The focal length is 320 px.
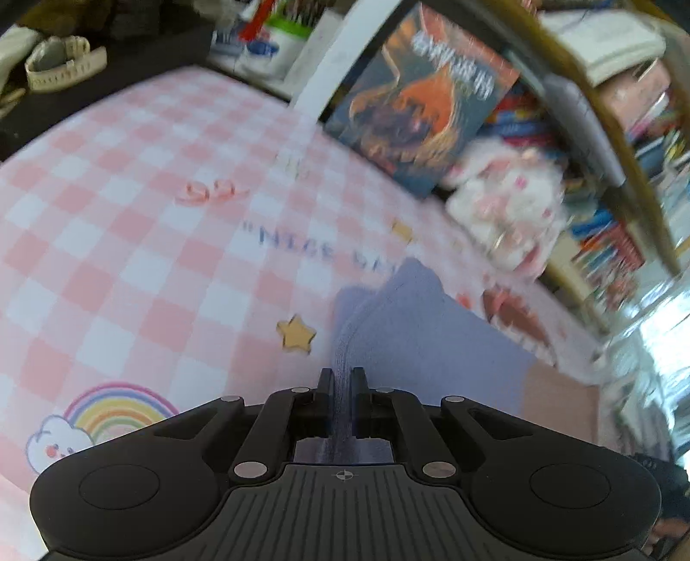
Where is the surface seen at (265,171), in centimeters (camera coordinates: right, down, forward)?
(-7.3, -11.5, 27.0)

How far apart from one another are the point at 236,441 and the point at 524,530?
7.4 cm

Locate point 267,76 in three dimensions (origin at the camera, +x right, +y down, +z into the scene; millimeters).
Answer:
(-122, -344, 405)

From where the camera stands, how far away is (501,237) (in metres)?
0.425

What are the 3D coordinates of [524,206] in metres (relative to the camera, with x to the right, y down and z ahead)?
(0.251, -0.130, 0.392)

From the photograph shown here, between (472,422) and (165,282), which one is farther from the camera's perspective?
(165,282)

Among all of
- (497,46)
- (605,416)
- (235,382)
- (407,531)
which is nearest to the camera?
(407,531)

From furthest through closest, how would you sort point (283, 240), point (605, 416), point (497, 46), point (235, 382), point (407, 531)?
point (605, 416) → point (497, 46) → point (283, 240) → point (235, 382) → point (407, 531)

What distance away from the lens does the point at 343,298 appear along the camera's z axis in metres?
0.232

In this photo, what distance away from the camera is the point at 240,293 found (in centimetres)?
18.7

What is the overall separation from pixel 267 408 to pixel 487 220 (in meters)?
0.424

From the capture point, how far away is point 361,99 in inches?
13.99

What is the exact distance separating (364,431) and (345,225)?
219 millimetres

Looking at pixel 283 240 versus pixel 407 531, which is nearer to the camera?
pixel 407 531

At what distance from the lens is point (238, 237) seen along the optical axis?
210mm

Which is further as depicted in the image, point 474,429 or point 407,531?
point 474,429

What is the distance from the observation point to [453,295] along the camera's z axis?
0.329 metres

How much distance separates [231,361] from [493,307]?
322 mm

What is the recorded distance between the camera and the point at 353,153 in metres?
0.396

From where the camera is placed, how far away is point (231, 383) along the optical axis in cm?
15.3

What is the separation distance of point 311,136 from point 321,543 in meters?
0.402

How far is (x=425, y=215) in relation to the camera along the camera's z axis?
15.97 inches

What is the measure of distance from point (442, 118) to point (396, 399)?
0.379 metres
